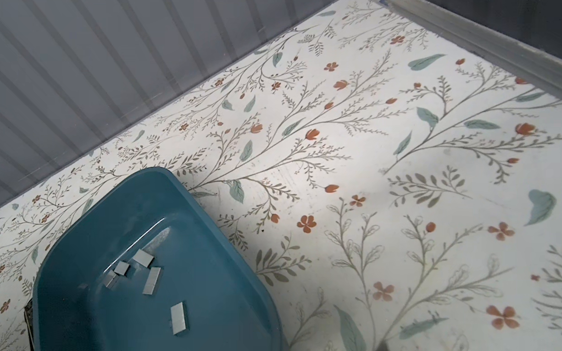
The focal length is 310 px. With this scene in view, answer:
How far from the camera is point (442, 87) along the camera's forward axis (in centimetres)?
32.9

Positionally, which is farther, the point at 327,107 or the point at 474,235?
the point at 327,107

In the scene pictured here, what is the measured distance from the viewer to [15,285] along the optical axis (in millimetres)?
348

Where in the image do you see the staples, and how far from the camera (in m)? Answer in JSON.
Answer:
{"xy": [177, 319], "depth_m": 0.247}

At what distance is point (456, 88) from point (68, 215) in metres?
0.493

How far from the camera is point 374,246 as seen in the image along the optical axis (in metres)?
0.249

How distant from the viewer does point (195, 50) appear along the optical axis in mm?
513

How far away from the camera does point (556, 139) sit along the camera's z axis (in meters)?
0.264

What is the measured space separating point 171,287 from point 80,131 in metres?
0.404

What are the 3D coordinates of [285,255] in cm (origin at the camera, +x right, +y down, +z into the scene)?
(0.1, 6.4, 26.5)

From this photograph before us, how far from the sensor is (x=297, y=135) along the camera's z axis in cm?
35.5

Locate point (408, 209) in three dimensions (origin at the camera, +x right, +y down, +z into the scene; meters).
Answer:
(0.095, 0.026, 0.261)

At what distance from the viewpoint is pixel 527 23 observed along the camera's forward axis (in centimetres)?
37.9

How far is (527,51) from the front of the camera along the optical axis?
0.386 m

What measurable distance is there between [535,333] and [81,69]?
58.5cm

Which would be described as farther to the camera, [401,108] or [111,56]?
[111,56]

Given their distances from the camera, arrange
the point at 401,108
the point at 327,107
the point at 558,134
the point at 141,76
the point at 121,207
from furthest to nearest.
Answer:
the point at 141,76
the point at 327,107
the point at 401,108
the point at 121,207
the point at 558,134

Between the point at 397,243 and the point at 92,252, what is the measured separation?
0.288 m
